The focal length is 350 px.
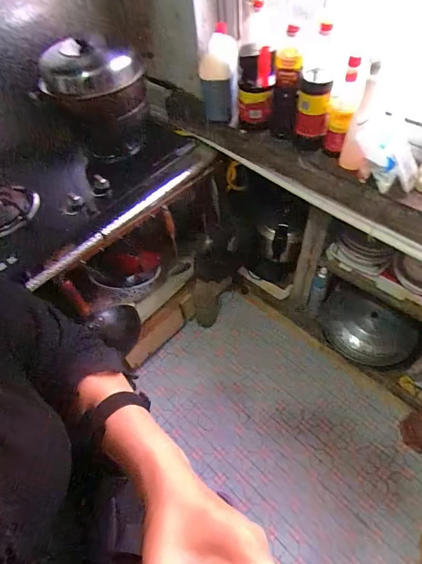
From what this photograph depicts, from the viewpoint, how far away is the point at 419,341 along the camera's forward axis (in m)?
1.219

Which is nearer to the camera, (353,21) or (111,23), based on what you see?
(353,21)

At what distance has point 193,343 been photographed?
1.613m

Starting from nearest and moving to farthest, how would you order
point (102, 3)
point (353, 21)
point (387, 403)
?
point (353, 21) → point (102, 3) → point (387, 403)

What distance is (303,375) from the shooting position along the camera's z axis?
1486 mm

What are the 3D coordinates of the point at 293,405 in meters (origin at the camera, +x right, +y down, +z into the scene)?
(0.342, 0.509, 1.447)

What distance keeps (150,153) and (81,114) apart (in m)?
0.211

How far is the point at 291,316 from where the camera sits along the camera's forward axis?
60.42 inches

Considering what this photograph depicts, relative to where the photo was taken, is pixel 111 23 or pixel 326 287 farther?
pixel 326 287

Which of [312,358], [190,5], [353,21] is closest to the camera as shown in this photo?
[353,21]

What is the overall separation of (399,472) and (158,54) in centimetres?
163.9

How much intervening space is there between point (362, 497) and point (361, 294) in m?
0.723

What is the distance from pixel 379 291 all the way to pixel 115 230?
0.929m

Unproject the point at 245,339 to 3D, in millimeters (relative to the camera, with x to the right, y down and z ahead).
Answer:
(157, 263, 1605)

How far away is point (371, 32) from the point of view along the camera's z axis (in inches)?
30.17

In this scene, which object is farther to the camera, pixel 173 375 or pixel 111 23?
pixel 173 375

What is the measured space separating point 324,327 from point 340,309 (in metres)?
0.111

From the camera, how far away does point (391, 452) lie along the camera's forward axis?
1279 millimetres

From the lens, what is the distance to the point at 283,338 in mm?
1561

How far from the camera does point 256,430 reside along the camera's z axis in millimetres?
1417

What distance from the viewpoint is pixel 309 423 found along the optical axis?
1401 mm

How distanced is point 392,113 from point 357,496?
1245mm

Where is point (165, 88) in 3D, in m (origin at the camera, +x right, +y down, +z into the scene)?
(-0.159, -0.667, 1.214)
